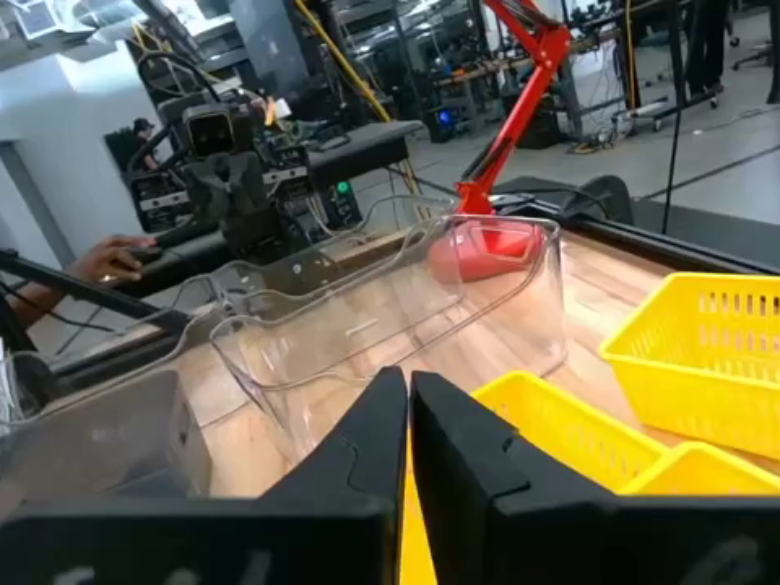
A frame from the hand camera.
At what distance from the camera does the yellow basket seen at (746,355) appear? 34.3 centimetres
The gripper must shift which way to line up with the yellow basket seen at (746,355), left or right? Right
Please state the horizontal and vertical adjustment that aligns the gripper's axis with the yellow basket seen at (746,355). 24.2 centimetres to the right / 10.1 centimetres down
